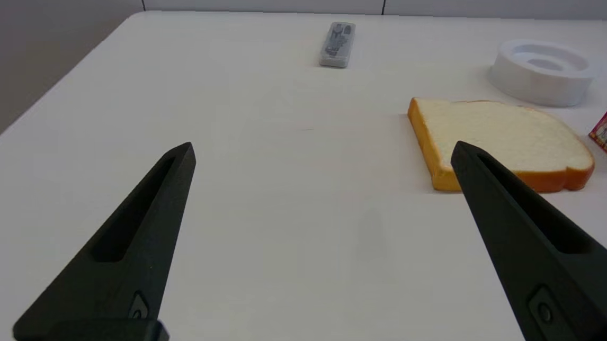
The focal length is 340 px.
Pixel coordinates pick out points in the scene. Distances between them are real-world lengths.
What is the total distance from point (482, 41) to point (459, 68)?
0.117m

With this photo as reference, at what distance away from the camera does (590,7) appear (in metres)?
0.577

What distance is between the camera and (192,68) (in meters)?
0.410

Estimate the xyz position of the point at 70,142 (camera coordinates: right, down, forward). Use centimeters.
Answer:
(-20.5, -2.4, 29.6)

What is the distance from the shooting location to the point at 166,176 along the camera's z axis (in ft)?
0.335

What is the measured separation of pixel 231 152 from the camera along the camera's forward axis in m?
0.291

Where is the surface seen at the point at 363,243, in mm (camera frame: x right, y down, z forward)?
(39, 48, 225)

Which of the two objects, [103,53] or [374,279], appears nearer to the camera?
[374,279]

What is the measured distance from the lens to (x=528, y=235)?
8.2 centimetres

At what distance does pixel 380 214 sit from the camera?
24.4 centimetres

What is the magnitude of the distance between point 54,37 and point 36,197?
487mm

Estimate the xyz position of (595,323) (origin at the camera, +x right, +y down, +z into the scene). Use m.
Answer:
(0.054, 0.028, 0.063)

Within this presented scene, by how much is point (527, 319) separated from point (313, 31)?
0.493 metres

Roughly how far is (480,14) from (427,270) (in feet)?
1.787

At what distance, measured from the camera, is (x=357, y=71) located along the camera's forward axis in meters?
0.414

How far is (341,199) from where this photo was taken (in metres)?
0.254

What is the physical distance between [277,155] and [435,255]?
5.67 inches

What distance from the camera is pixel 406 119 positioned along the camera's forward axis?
33.7 centimetres

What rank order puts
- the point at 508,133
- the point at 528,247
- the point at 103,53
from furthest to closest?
the point at 103,53, the point at 508,133, the point at 528,247

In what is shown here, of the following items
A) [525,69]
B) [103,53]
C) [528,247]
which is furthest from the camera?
[103,53]

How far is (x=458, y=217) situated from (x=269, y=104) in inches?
8.16

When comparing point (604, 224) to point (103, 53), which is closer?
point (604, 224)

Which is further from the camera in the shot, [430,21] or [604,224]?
[430,21]
